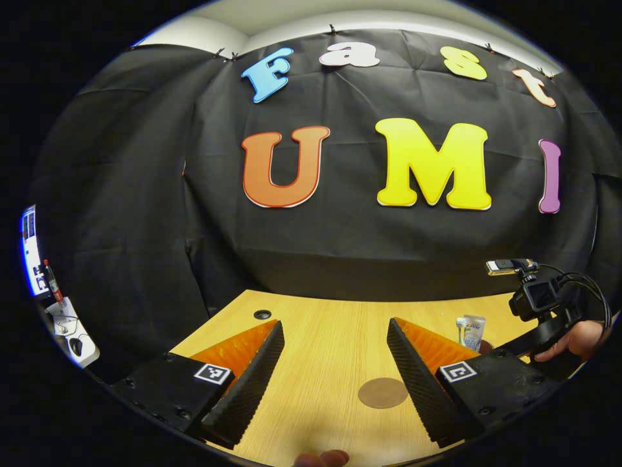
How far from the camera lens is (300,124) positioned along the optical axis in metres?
0.550

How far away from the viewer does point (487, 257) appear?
45.3 cm

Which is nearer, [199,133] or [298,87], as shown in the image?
[298,87]

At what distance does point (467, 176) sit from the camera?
0.438 meters

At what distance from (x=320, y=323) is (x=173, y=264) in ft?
1.777

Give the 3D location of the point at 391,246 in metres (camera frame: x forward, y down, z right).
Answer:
(0.525, 0.040, 0.214)

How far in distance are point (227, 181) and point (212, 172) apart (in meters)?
0.075

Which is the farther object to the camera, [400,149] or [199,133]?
[199,133]

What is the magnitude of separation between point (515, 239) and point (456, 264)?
0.243m

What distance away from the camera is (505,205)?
411 millimetres

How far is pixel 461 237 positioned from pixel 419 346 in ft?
1.722

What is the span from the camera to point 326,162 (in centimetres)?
54.2

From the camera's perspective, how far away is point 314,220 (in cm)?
56.8

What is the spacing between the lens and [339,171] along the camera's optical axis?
53.7cm

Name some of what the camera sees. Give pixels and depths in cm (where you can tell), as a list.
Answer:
- toothpaste (470, 330)
- coaster (383, 392): 23.7 cm

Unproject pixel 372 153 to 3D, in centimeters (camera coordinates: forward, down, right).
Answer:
(50.8, -25.0, 16.0)

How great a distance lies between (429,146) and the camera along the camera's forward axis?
1.500 feet

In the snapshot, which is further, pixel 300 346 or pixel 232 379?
pixel 300 346
